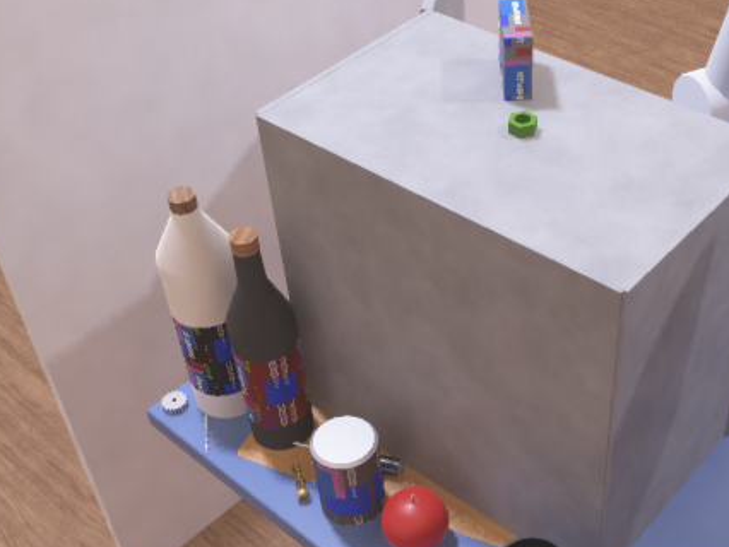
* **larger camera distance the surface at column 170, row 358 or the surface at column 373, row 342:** The surface at column 170, row 358.
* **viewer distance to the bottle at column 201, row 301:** 49.5 inches.
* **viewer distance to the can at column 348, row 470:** 46.1 inches.
